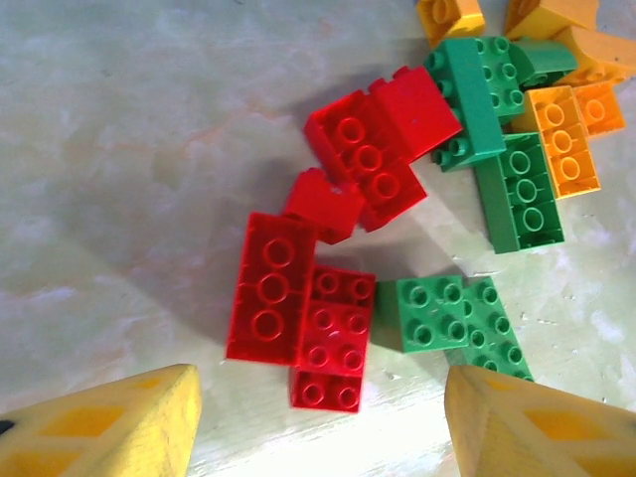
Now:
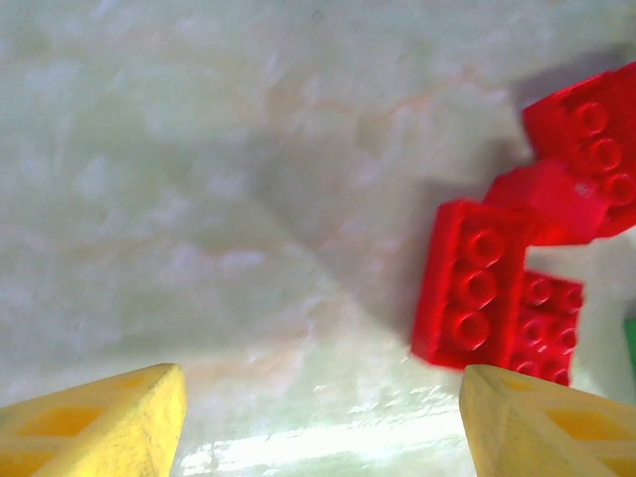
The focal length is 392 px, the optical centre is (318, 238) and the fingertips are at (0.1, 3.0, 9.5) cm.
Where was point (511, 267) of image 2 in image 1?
[300, 266]
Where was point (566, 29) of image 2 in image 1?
[338, 57]
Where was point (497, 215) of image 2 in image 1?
[285, 223]
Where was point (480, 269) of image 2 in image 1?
[272, 272]
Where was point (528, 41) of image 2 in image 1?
[305, 71]
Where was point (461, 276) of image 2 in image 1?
[255, 280]
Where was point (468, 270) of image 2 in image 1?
[261, 274]
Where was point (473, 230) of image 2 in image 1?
[265, 238]
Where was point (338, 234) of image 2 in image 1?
[145, 259]
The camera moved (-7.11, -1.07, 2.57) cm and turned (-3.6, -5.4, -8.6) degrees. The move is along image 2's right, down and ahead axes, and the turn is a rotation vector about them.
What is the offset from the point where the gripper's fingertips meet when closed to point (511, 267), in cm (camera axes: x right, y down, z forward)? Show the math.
In image 1: (300, 266)
Lens distortion: small
Corrected for the turn = (300, 266) rotated by (3.6, 5.4, 8.6) degrees = (335, 241)
Shift in x = 335 - 511 = -176 px
Pixels from centre = 335 - 318 = 17 px
Depth = (focal length * move right - pixels from centre * move ahead) / shift = (392 * (-7.11) - 17 * 2.57) / (-176) = (-2787.12 - 43.69) / (-176) = -2830.81 / (-176) = 16.1 cm
Right of the camera = (x - centre x) * depth / focal length = (511 - 318) * 16.1 / 392 = 7.9 cm
Down from the camera = (y - centre y) * depth / focal length = (267 - 238) * 16.1 / 392 = 1.2 cm
Offset = (right, down, depth) - fingertips = (7.9, 1.2, 16.1) - (0.1, 3.0, 9.5) = (7.8, -1.8, 6.6) cm
Between the fingers? no
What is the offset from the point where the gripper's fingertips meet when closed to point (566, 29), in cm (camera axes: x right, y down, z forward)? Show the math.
In image 1: (338, 57)
Lens distortion: small
Corrected for the turn = (338, 57) rotated by (3.6, 5.4, 8.6) degrees = (407, 32)
Shift in x = 407 - 566 = -159 px
Pixels from centre = 407 - 318 = 89 px
Depth = (focal length * move right - pixels from centre * move ahead) / shift = (392 * (-7.11) - 89 * 2.57) / (-159) = (-2787.12 - 228.73) / (-159) = -3015.85 / (-159) = 19.0 cm
Right of the camera ~ 12.2 cm
Down from the camera ~ -10.3 cm
Offset = (right, down, depth) - fingertips = (12.2, -10.3, 19.0) - (0.1, 3.0, 9.5) = (12.1, -13.3, 9.5) cm
Between the fingers? no
